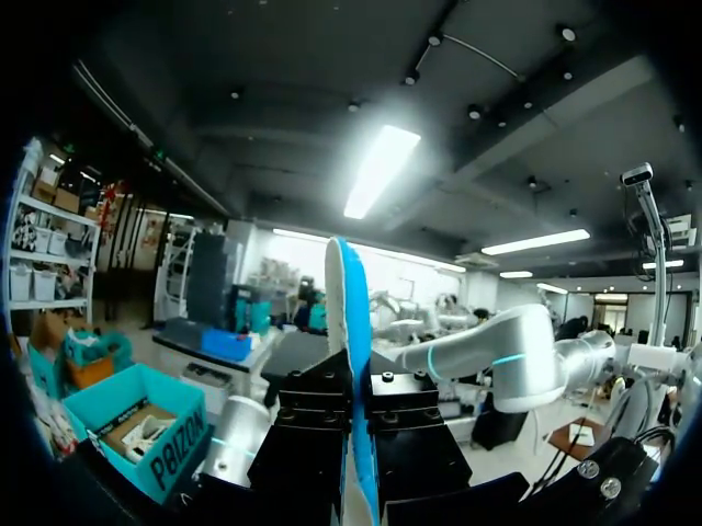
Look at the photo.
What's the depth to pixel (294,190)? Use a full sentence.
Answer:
The range from the camera to pixel (294,190) is 4058 millimetres.
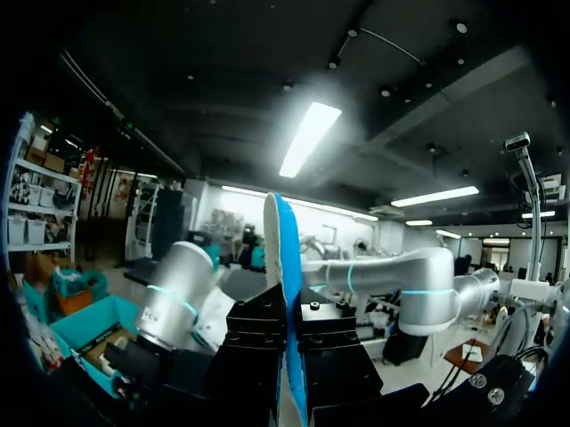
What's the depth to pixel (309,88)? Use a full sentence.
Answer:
The range from the camera to pixel (309,88) is 1925 millimetres.
